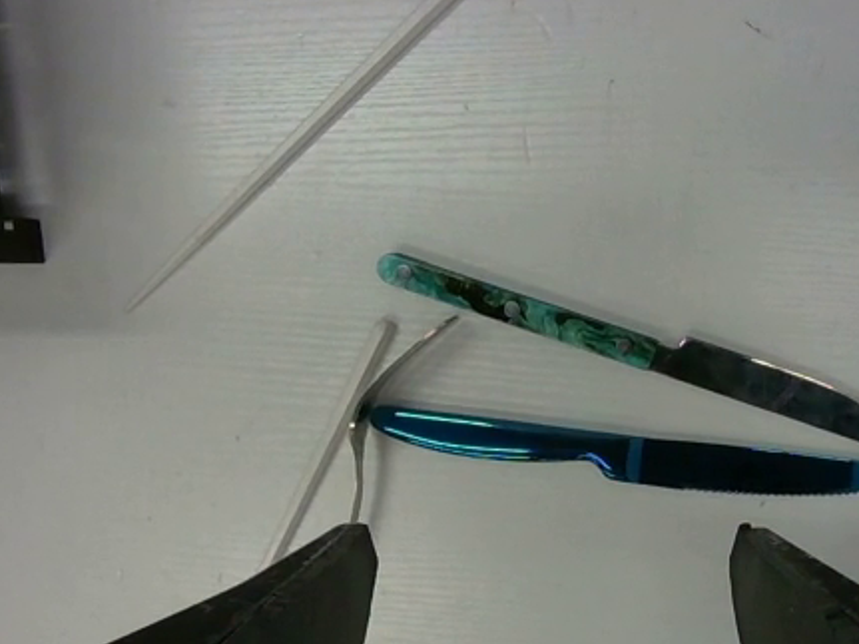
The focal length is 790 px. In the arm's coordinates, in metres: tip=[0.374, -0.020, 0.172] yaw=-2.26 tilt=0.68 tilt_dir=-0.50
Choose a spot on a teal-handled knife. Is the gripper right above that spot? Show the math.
Teal-handled knife: at (604, 331)
Where the gripper would land: (619, 407)
Error right in the picture ≈ -0.005 m
Error up in the picture ≈ 0.030 m
Picture right, in the arm's axes = (cos(yaw), sin(yaw)) = (cos(-2.26), sin(-2.26)) = (-0.636, -0.772)
Picture up, in the arm's axes = (-sin(yaw), cos(yaw)) = (0.772, -0.636)
Move = error right · picture right + error up · picture up = -0.005 · (-0.636, -0.772) + 0.030 · (0.772, -0.636) = (0.026, -0.015) m
Target = tip + move = (0.374, -0.020) + (0.026, -0.015) = (0.400, -0.035) m
Length of the move = √(0.026² + (-0.015)²) = 0.030 m
Lined up (within 0.02 m)? 0.030 ≥ 0.02, so no
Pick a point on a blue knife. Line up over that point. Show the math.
Blue knife: at (616, 457)
Where the gripper would land: (619, 407)
Error right in the picture ≈ 0.000 m
Error up in the picture ≈ -0.020 m
Picture right, in the arm's axes = (cos(yaw), sin(yaw)) = (cos(-2.26), sin(-2.26)) = (-0.636, -0.772)
Picture up, in the arm's axes = (-sin(yaw), cos(yaw)) = (0.772, -0.636)
Move = error right · picture right + error up · picture up = 0.000 · (-0.636, -0.772) + (-0.020) · (0.772, -0.636) = (-0.015, 0.013) m
Target = tip + move = (0.374, -0.020) + (-0.015, 0.013) = (0.359, -0.007) m
Length of the move = √((-0.015)² + 0.013²) = 0.01985 m
Lined up already (within 0.02 m)? 0.01985 < 0.02, so yes
